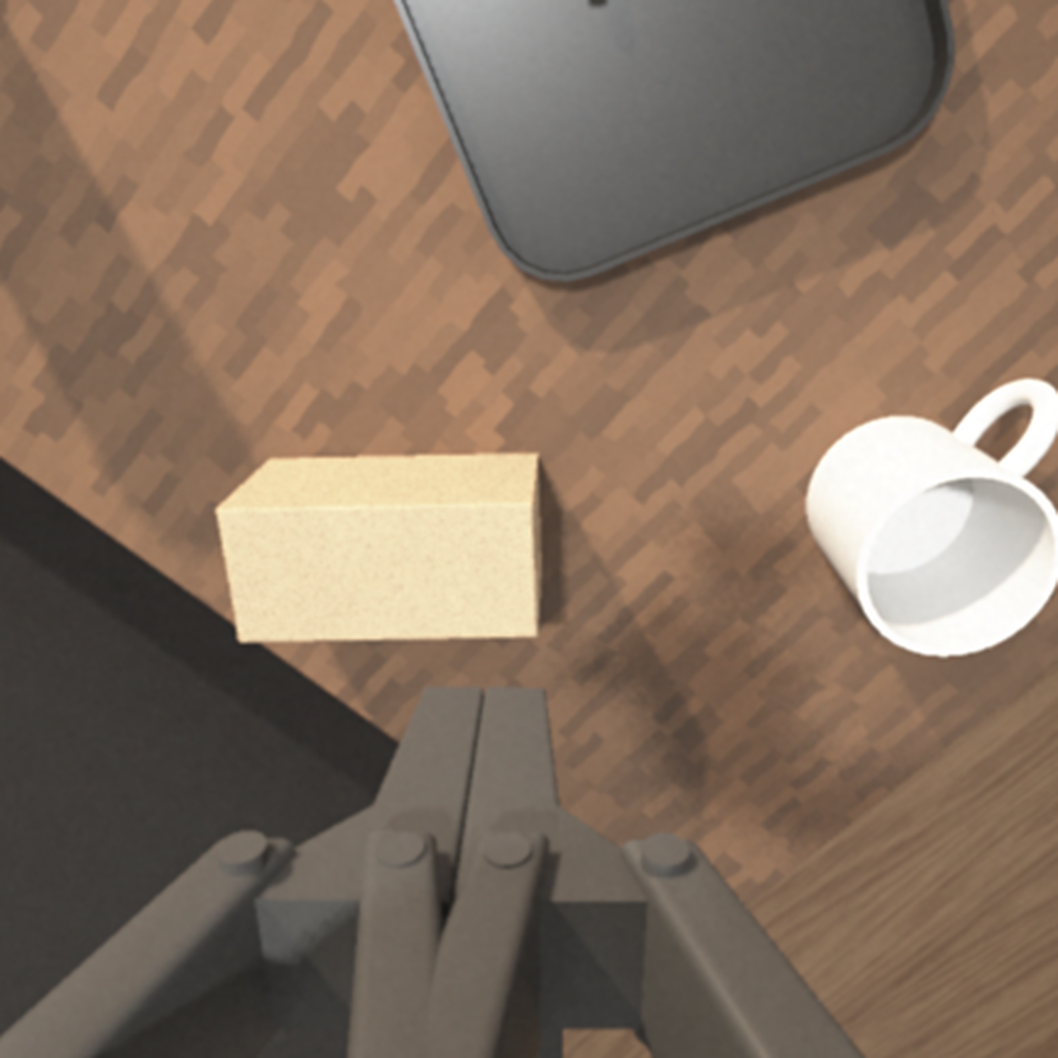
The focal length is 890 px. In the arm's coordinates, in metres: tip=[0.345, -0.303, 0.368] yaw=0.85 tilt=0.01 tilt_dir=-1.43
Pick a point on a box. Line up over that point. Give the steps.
Box: at (385, 547)
Spot straight below the gripper: (542, 347)
Error right in the image ≈ -0.064 m
Error up in the image ≈ -0.071 m
Image right, in the arm's axes = (cos(yaw), sin(yaw)) = (cos(0.85), sin(0.85)) = (0.660, 0.751)
Image up, in the arm's axes = (-sin(yaw), cos(yaw)) = (-0.751, 0.660)
Move = error right × image right + error up × image up = -0.064 × (0.660, 0.751) + (-0.071) × (-0.751, 0.660) = (0.011, -0.095) m
Goal = tip + move = (0.345, -0.303) + (0.011, -0.095) = (0.356, -0.398) m
Distance to move = √(0.011² + (-0.095)²) = 0.096 m
Lined up before moving (within 0.02 m)? 0.096 ≥ 0.02, so no
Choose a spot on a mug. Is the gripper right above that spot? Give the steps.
Mug: at (951, 532)
Spot straight below the gripper: (542, 347)
Error right in the image ≈ 0.201 m
Error up in the image ≈ -0.090 m
Image right, in the arm's axes = (cos(yaw), sin(yaw)) = (cos(0.85), sin(0.85)) = (0.660, 0.751)
Image up, in the arm's axes = (-sin(yaw), cos(yaw)) = (-0.751, 0.660)
Move = error right × image right + error up × image up = 0.201 × (0.660, 0.751) + (-0.090) × (-0.751, 0.660) = (0.200, 0.092) m
Goal = tip + move = (0.345, -0.303) + (0.200, 0.092) = (0.545, -0.211) m
Distance to move = √(0.200² + 0.092²) = 0.220 m
Lined up (within 0.02 m)? 0.220 ≥ 0.02, so no
